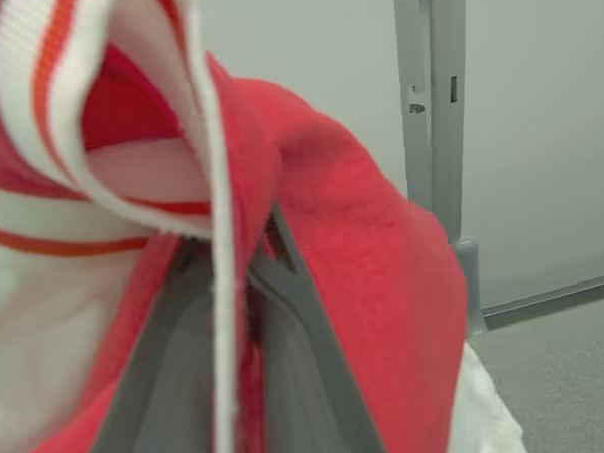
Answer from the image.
### Quick one: depth of point [484, 216]? Reply in plain English.
Maybe 29.3 inches.

### Is point [405, 177] more remote from the camera than point [600, 405]?
yep

### Based on this photo, what's the distance between point [510, 148] and point [405, 177]? Reply in plain English.
Somewhere around 5.8 inches.

### How far off is point [411, 185] from whoever took this picture? Reply in plain English.
Its depth is about 26.7 inches.

### Determine whether point [525, 214] is located at a distance greater than 22 inches from the camera.
yep

### Which one's nearer, point [510, 148] or point [392, 15]? Reply in plain English.
Point [392, 15] is the nearer one.

